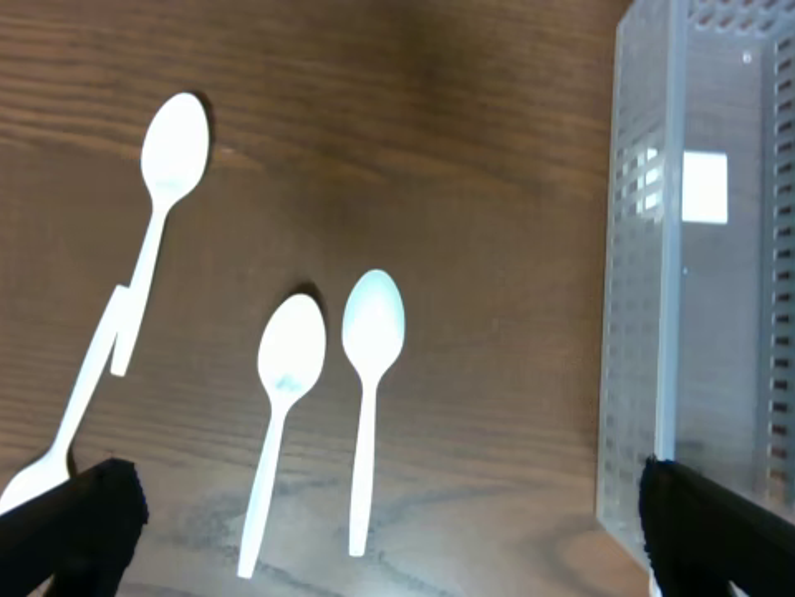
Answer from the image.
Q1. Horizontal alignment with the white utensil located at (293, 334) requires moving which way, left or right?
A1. left

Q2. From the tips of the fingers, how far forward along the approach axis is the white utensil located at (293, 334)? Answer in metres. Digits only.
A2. 0.202

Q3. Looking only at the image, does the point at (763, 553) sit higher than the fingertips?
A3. no

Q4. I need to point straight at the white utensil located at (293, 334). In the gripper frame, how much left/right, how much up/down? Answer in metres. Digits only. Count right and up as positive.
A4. (-0.052, -0.084)

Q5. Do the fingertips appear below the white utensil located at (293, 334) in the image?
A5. yes

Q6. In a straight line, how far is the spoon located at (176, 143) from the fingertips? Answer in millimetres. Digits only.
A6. 283

